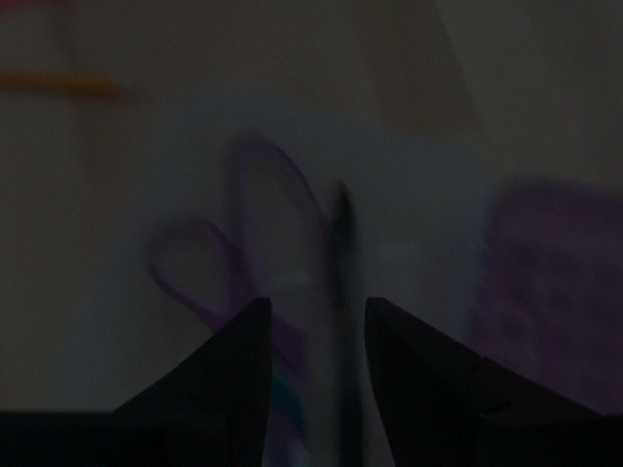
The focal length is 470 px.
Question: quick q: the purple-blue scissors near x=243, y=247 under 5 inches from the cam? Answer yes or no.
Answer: no

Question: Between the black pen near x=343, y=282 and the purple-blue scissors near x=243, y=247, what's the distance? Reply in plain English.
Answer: I'd say 1.8 inches.

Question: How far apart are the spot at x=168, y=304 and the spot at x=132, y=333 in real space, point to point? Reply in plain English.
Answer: Roughly 0.8 inches.

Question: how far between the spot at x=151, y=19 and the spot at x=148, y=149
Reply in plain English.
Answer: My estimate is 2.9 inches.

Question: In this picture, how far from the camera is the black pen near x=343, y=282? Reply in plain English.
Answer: About 7.8 inches from the camera.

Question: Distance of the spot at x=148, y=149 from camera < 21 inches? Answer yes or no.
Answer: yes

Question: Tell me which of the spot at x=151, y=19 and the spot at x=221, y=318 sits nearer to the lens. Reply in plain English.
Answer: the spot at x=221, y=318

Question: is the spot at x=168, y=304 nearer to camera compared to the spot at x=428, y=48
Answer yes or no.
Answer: yes

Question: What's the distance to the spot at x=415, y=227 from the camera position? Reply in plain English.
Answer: I'd estimate 8.6 inches.

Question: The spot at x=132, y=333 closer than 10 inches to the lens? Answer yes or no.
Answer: yes

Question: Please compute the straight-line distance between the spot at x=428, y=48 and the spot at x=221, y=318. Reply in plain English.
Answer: It comes to 6.8 inches.

